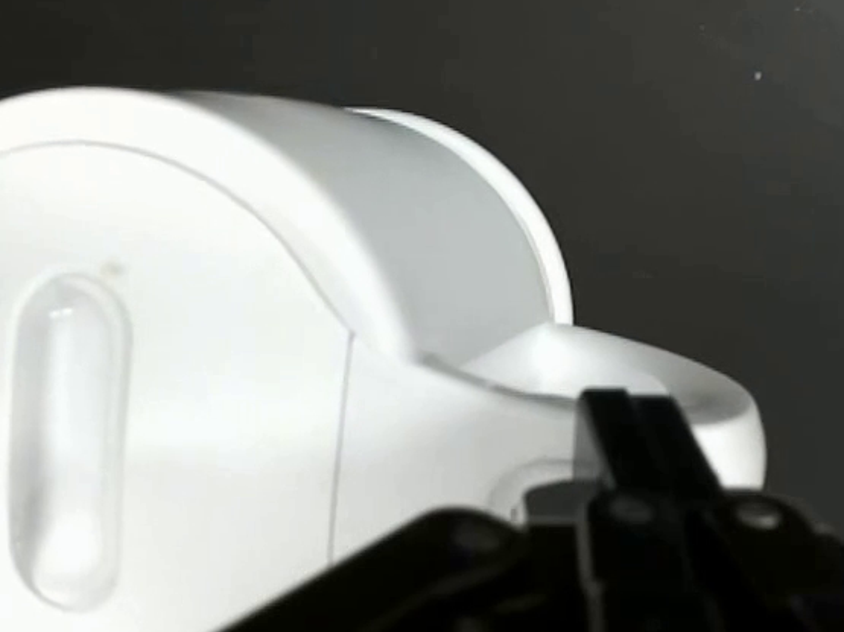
Prompt: To close the gap between the long hollow at (67, 462) and the kettle at (199, 368) by moving only the kettle at (199, 368), which way should the arm slide it in the image, right or left?
Response: Left.

Prompt: If the long hollow at (67, 462) tows the kettle at (199, 368) behind it, which way is the pair heading in the image, left or right?
Response: Left.

